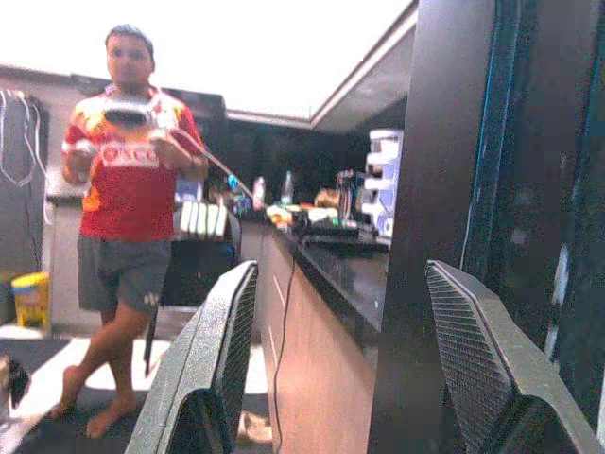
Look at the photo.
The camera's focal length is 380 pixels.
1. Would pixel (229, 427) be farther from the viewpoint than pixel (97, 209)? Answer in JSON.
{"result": false}
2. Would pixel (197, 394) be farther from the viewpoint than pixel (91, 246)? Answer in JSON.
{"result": false}
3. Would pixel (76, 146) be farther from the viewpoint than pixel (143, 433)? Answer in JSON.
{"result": true}
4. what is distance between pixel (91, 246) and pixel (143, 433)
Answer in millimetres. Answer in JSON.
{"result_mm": 1345}
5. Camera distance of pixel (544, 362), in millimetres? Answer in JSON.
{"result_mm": 70}
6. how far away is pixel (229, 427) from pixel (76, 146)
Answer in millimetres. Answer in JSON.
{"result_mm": 1361}
